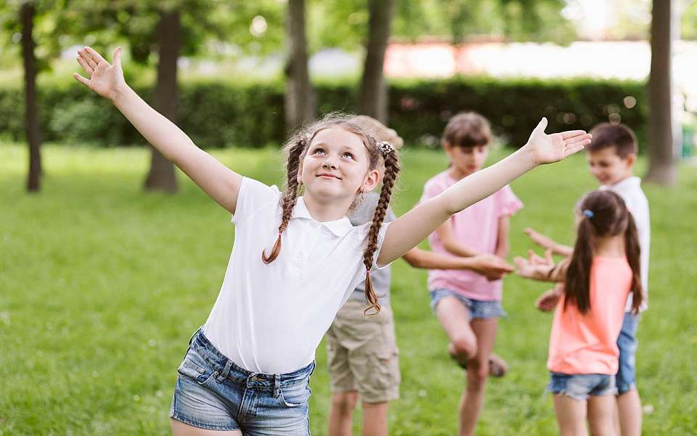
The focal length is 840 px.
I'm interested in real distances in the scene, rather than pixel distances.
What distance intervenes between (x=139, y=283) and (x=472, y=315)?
13.8 ft

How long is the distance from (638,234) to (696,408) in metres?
1.77

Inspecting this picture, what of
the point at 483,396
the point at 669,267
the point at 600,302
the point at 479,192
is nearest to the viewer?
the point at 479,192

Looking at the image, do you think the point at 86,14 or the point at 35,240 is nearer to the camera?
the point at 35,240

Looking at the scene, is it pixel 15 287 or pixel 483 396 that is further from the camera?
pixel 15 287

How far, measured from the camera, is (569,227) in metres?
10.4

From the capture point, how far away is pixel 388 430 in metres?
4.87

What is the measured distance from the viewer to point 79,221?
34.7ft

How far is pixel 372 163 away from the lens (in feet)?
9.29

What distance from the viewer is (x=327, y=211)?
270 cm

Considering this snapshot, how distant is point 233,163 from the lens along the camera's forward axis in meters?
16.4

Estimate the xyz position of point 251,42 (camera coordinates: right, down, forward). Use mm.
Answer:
(-2125, -3844, 18469)

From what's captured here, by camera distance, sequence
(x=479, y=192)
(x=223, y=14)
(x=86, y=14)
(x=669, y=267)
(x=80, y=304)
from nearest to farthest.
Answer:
(x=479, y=192), (x=80, y=304), (x=669, y=267), (x=86, y=14), (x=223, y=14)

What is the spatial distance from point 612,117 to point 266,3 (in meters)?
9.01

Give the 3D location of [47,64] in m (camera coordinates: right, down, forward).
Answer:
(-5.10, -2.60, 14.27)

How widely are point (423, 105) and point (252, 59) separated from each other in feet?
22.4

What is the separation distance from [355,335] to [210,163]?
5.23 ft

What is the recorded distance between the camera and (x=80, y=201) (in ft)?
39.5

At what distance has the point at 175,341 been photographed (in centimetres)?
636

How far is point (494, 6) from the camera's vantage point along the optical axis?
1590 centimetres

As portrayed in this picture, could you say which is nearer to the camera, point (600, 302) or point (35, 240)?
point (600, 302)

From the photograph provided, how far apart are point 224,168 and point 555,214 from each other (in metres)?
9.09

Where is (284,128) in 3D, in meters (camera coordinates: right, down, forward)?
(-1.55, -2.19, 20.59)
